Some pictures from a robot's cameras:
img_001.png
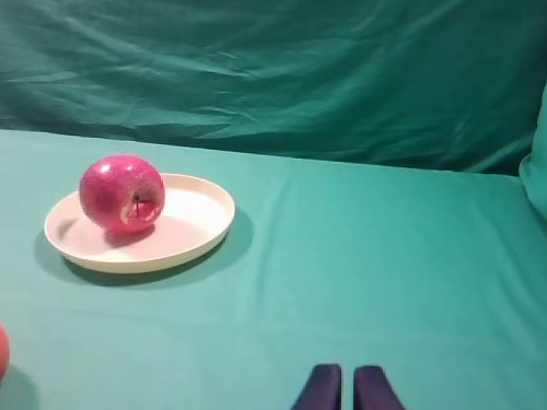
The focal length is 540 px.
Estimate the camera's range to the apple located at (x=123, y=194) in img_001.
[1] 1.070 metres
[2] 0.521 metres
2
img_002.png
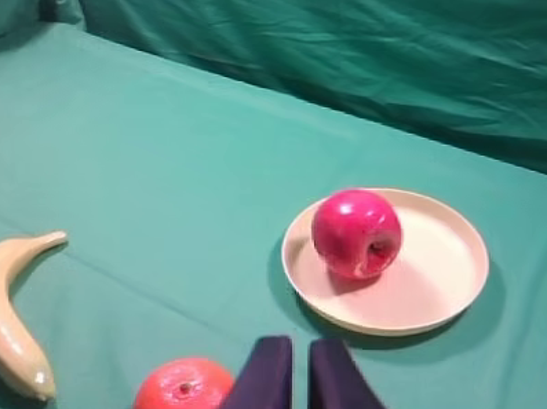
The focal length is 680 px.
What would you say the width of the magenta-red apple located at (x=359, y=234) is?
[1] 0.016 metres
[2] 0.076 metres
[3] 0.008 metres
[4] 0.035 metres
2
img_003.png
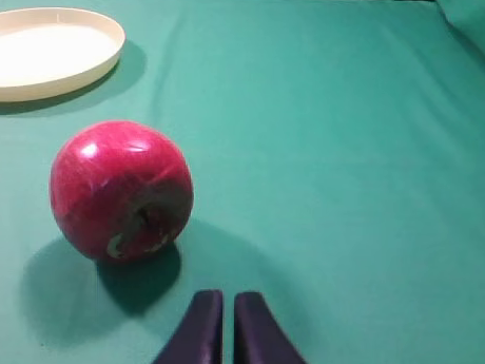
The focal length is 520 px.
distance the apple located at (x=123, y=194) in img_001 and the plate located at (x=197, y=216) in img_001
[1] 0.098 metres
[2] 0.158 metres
1
